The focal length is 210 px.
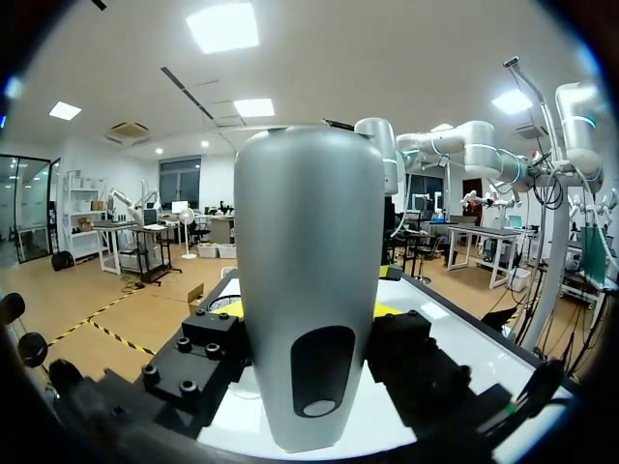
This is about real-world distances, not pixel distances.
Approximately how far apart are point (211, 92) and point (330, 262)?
311.4 centimetres

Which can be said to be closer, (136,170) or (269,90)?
(269,90)

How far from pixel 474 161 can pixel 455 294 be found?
222.6 cm

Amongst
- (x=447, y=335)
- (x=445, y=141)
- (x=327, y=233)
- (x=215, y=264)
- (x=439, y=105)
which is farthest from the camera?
(x=215, y=264)

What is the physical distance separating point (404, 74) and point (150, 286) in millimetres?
4118

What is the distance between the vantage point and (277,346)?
6.7 centimetres

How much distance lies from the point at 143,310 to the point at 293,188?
7.573 ft

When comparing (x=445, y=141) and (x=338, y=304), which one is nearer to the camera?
(x=338, y=304)

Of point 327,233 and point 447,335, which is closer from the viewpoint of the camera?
point 327,233

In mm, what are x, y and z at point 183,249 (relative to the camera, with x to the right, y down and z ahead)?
(-2940, 573, 4107)

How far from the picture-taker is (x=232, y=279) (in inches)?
24.96

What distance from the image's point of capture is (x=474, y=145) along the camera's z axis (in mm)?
446

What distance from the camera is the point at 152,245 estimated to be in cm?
247.9

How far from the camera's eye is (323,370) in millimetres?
64

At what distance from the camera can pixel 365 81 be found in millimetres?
2087

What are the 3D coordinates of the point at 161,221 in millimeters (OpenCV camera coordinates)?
(-2194, -52, 2454)

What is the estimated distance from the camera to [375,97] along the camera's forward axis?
2.473 meters

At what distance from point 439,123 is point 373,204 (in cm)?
417.5

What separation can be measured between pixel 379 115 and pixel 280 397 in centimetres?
385.0

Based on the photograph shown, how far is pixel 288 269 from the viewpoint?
63mm

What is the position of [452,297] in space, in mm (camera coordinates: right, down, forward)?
(1694, 855, 1886)

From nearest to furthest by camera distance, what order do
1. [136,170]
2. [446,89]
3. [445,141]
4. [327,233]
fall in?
[327,233], [445,141], [446,89], [136,170]

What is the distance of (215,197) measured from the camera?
17.107ft
